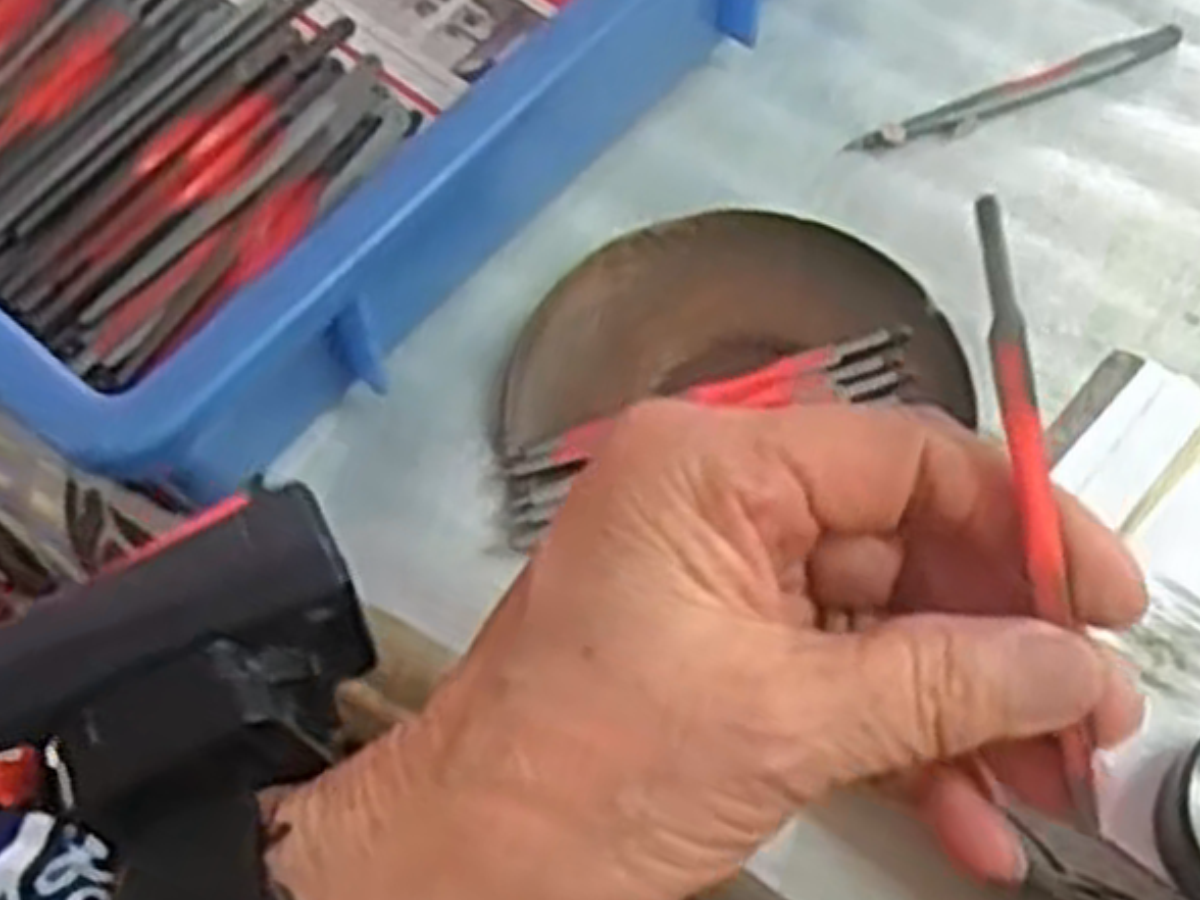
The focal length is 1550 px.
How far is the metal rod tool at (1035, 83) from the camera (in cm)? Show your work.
Edges: (856, 154), (1185, 34)
Actual size across the view: about 10.0 cm
Size in the image = sqrt((1185 - 856)^2 + (154 - 34)^2) = 350 px
Depth = focal length * actual size / size in the image = 1550 * 10.0 / 350 = 44.3 cm
